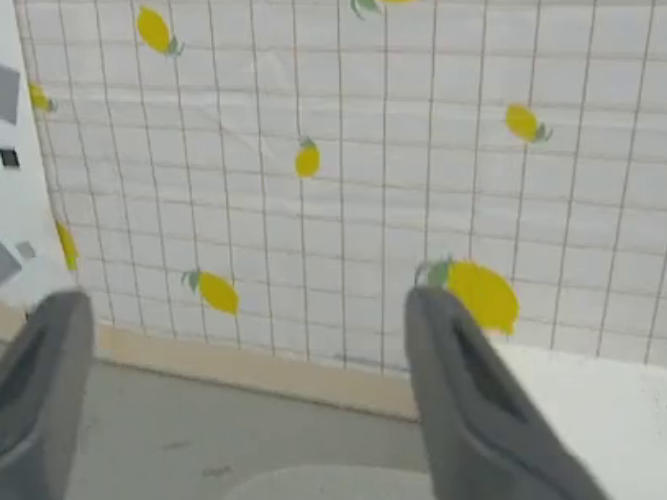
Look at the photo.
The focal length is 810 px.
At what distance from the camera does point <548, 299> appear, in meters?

0.863 m

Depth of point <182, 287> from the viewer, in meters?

0.984 m

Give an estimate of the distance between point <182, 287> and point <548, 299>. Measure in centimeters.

42.0 cm

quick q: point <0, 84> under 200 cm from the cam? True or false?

True

